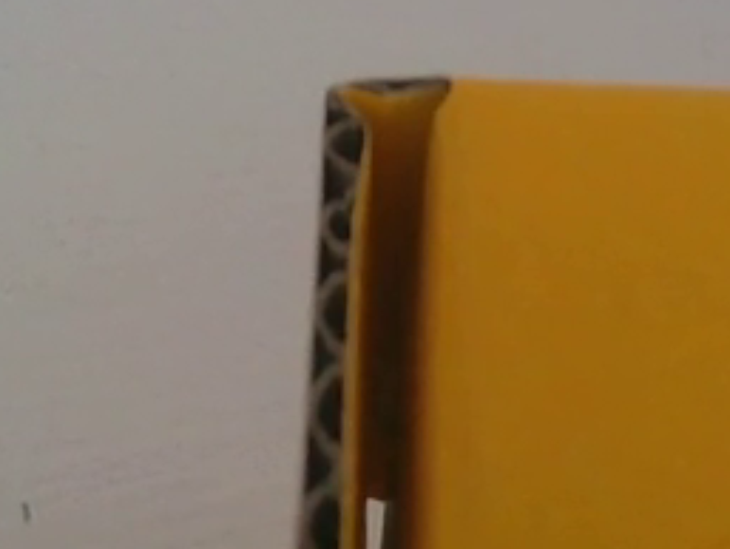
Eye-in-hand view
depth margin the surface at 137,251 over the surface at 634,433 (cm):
9.3
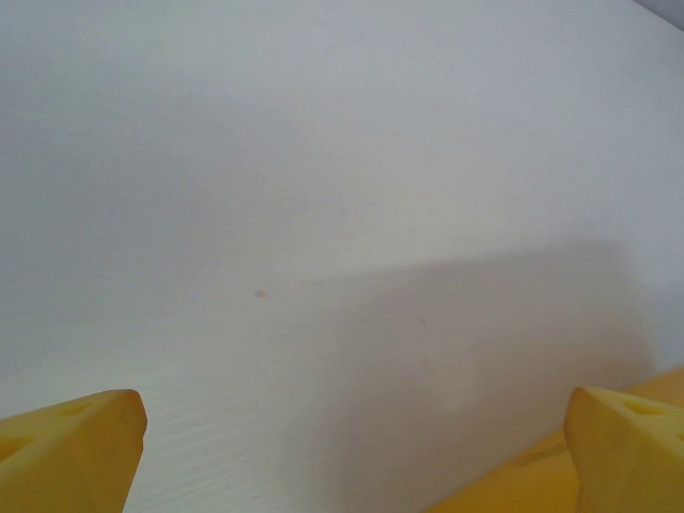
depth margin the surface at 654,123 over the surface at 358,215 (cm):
23.5
